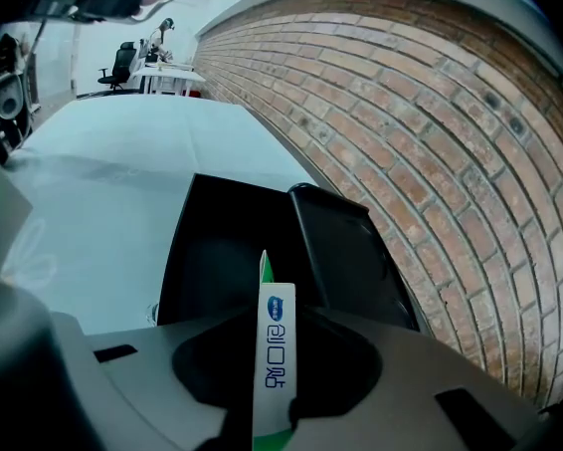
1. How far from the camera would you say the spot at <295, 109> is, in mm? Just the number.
462
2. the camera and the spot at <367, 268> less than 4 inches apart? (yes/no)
No
